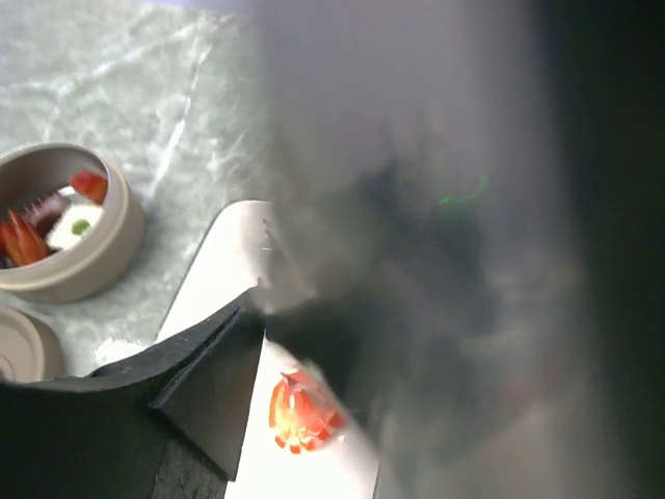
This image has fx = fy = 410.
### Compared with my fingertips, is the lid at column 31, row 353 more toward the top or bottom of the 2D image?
Bottom.

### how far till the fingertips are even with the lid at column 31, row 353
1.4 in.

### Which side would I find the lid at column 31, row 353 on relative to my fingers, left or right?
Left.

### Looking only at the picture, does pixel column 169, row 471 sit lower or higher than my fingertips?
Lower.

